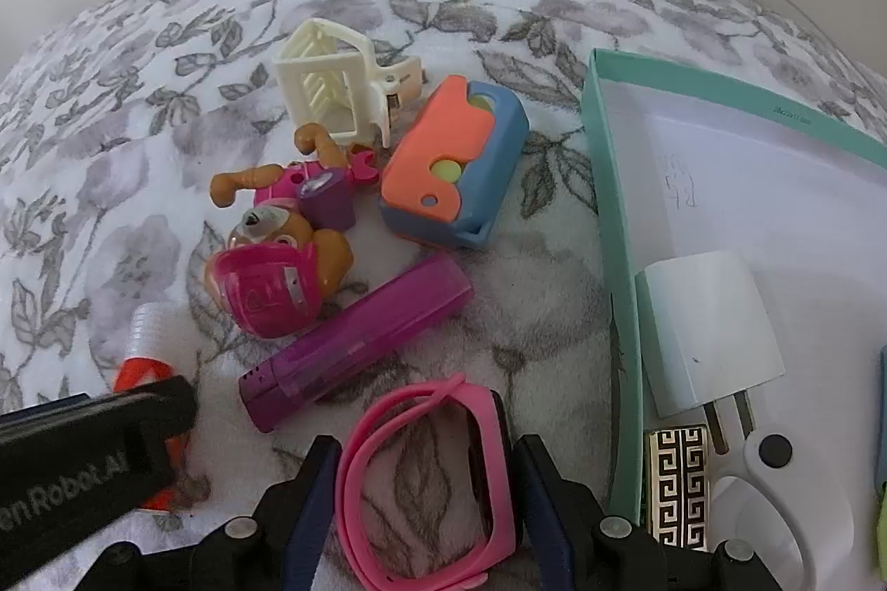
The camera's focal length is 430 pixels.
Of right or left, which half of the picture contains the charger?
Right
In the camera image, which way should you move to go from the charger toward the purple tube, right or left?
Left
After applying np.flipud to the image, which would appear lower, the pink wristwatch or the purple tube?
The purple tube
